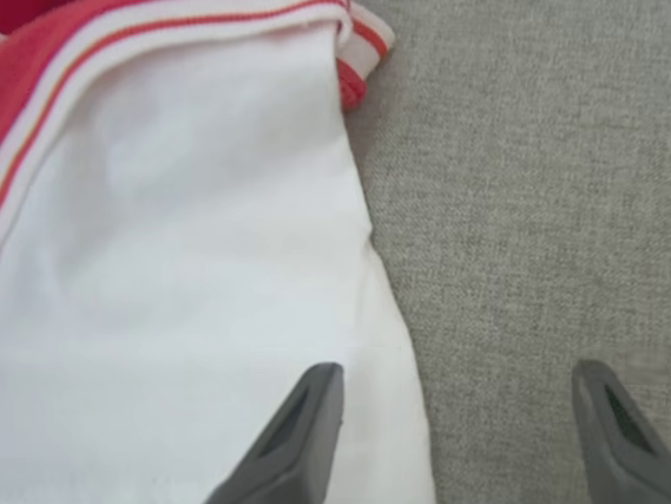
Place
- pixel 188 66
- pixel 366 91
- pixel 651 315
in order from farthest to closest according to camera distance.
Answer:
pixel 366 91
pixel 188 66
pixel 651 315

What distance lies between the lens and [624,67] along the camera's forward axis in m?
0.134

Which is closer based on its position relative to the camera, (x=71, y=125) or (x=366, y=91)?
(x=71, y=125)

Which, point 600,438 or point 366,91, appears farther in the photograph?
point 366,91

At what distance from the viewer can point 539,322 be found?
0.112 m

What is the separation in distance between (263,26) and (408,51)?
0.162ft

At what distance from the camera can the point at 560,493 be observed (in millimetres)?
97

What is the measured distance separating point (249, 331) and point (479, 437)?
5.3 centimetres

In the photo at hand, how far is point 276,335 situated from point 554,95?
3.38 inches

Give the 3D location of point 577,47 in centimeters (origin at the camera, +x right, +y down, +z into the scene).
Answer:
(6.0, -5.2, 14.1)

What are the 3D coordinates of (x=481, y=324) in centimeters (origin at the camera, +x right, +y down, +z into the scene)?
(3.0, 1.5, 11.6)

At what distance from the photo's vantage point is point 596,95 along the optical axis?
0.133 m

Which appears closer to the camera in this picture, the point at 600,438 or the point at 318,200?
the point at 600,438

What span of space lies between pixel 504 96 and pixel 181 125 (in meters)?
0.073

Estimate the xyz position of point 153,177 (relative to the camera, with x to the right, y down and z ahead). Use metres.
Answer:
(-0.036, -0.015, 0.132)

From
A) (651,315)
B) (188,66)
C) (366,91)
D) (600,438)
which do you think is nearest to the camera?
(600,438)

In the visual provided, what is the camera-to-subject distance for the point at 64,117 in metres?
0.127

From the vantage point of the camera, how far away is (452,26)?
0.515 ft

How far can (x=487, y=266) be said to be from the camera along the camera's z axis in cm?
12.2

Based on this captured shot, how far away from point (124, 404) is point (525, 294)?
8.8 cm

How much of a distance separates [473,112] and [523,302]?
0.169 feet

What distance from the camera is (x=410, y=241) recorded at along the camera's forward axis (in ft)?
0.428

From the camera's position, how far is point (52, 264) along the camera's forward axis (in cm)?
13.7
